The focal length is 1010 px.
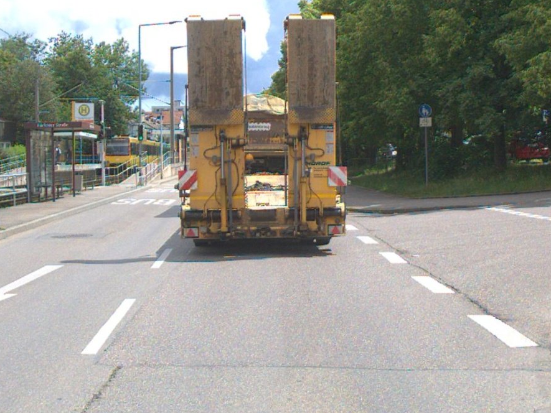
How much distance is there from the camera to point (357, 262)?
46.6 ft

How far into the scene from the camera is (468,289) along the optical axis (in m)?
11.5

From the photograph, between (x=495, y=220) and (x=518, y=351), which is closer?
(x=518, y=351)

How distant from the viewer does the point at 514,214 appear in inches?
844

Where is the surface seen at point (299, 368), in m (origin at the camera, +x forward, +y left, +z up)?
(7.39, -0.18, -1.12)

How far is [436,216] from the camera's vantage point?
22.7 m

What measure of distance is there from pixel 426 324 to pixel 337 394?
2.57 metres

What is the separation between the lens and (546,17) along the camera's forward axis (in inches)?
1065

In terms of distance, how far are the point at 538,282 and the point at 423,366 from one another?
4.39 meters

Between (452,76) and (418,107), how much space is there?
7.10ft

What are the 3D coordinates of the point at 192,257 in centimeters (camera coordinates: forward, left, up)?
(1519, 125, -72)

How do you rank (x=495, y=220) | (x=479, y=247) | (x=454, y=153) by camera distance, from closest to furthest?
(x=479, y=247)
(x=495, y=220)
(x=454, y=153)

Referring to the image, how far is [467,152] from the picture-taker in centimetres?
4190

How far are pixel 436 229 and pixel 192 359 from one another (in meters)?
12.1

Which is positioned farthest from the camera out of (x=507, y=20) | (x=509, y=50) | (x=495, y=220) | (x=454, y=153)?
(x=454, y=153)

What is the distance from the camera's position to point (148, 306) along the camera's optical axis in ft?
33.6

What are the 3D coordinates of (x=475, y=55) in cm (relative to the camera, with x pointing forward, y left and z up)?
(3222, -644, 463)

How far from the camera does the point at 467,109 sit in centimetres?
3064

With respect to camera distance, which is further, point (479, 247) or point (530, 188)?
point (530, 188)

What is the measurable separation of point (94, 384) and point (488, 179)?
1190 inches

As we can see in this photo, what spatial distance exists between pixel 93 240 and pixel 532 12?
15.1m

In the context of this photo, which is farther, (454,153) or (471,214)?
(454,153)

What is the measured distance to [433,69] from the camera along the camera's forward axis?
108 feet
